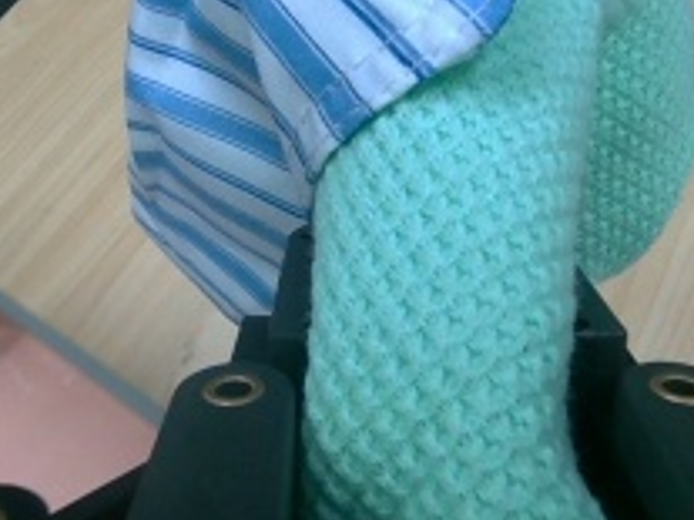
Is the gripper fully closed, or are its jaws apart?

Its jaws are apart

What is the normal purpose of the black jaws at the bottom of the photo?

They are normally used for grasping and holding objects.

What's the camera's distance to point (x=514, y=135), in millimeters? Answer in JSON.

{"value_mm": 80}

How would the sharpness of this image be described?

Slightly blurry and soft

